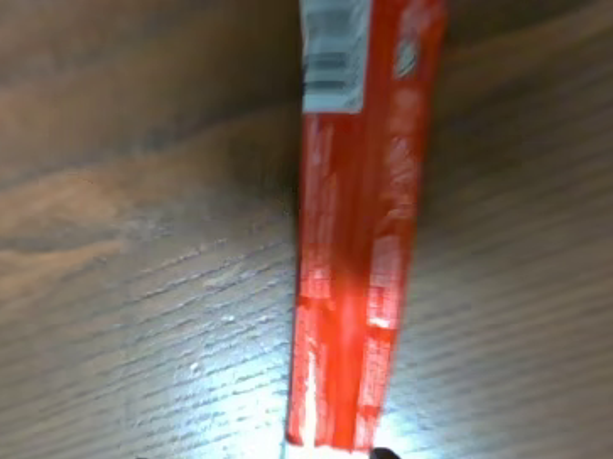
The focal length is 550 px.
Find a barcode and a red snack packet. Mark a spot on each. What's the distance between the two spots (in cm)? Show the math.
Barcode: at (347, 59), depth ≈ 12.5 cm
Red snack packet: at (374, 39), depth ≈ 12.3 cm
Gap across the image ≈ 0.7 cm
Depth gap = 12.5 − 12.3 = 0.2 cm
Straight-line distance = √(gap across the image² + depth gap²) = √(0.7² + 0.2²) = 0.7 cm
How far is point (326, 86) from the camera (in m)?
0.13
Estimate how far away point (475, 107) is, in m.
0.13
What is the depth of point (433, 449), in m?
0.15
